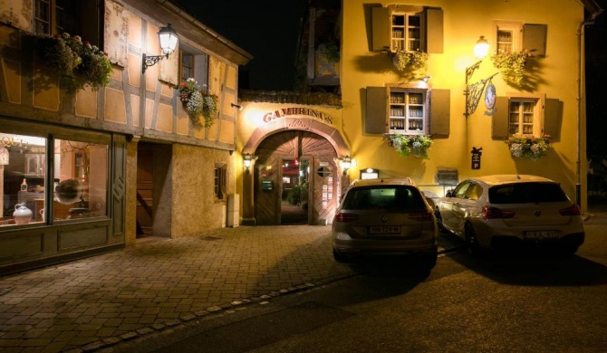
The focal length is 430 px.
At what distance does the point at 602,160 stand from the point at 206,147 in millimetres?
25827

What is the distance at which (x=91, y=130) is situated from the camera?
28.2 ft

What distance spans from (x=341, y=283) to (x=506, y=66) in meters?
11.3

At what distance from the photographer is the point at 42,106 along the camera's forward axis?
7.46 m

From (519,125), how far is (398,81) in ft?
15.5

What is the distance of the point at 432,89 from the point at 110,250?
1101cm

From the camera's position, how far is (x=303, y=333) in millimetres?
4730

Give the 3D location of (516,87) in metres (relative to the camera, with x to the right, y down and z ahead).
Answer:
(7.42, -3.10, 14.81)

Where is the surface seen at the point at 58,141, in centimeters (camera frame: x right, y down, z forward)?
(-464, -66, 805)

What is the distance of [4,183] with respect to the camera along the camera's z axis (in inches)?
302

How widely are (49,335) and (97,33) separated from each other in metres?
6.23

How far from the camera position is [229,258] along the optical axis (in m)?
8.73

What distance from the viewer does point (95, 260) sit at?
27.5 feet

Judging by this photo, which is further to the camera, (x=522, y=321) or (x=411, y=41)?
(x=411, y=41)

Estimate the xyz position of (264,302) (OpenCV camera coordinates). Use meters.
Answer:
(-0.55, 1.78, 5.98)

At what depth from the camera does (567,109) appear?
49.6 feet

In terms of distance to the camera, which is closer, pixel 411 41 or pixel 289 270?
pixel 289 270

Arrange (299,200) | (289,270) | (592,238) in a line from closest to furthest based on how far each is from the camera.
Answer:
(289,270) → (592,238) → (299,200)

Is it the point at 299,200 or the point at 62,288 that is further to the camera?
the point at 299,200

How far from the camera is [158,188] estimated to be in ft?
36.6

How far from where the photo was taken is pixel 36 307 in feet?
18.3

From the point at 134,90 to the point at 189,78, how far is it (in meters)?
2.23

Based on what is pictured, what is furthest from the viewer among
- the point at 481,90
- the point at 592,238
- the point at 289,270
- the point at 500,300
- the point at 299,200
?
the point at 299,200
